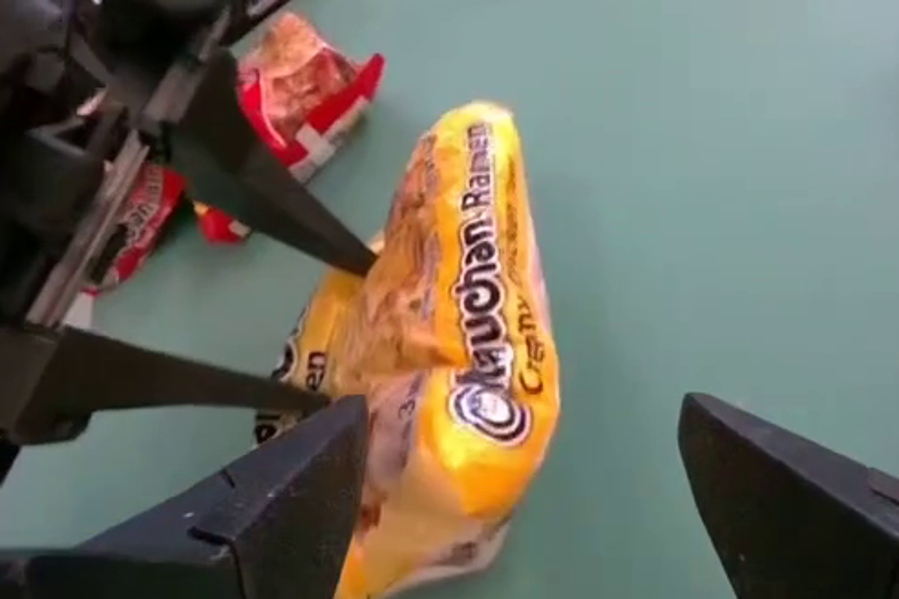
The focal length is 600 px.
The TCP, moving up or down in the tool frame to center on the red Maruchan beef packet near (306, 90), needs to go 6.4 cm up.
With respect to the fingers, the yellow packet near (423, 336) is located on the left.
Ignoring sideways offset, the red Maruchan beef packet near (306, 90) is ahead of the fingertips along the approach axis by 21.4 cm.
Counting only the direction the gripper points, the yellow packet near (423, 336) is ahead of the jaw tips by 4.2 cm.
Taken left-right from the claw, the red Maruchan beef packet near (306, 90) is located 9.7 cm to the left.
